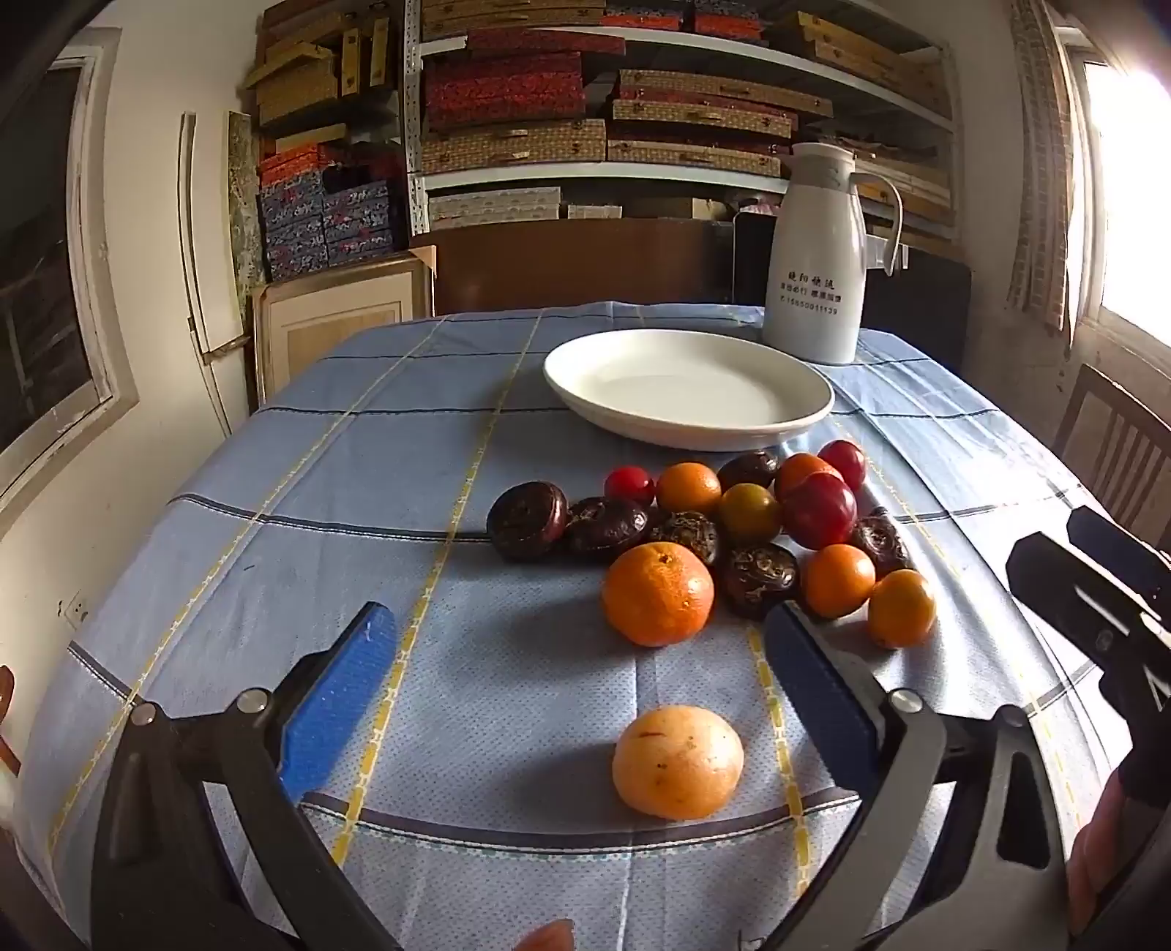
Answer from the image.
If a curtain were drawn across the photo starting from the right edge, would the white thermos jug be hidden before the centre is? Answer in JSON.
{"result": "yes"}
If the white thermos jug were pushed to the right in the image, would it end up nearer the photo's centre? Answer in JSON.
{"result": "no"}
